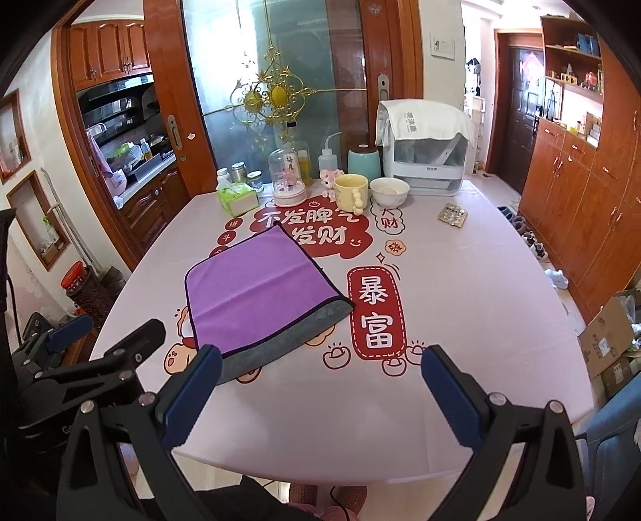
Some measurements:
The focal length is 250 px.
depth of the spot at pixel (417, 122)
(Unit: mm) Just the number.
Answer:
539
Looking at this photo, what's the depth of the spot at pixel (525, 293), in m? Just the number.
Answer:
0.413
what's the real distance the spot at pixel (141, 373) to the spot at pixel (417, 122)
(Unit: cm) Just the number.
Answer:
89.6
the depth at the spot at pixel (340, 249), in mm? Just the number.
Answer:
565
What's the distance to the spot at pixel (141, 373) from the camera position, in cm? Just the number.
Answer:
36.7
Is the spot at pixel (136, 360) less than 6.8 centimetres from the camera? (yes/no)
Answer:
No.
